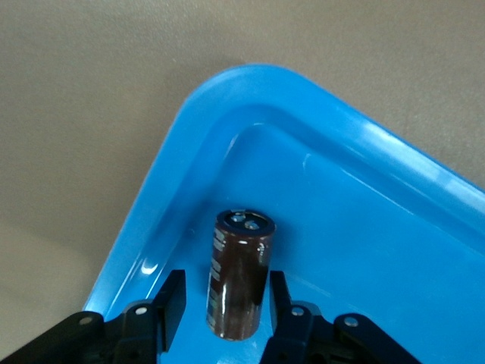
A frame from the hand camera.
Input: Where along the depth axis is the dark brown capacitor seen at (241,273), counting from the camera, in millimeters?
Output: About 136 millimeters
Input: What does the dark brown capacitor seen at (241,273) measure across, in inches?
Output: About 1 inch
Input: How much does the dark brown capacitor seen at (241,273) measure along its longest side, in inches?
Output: About 3 inches
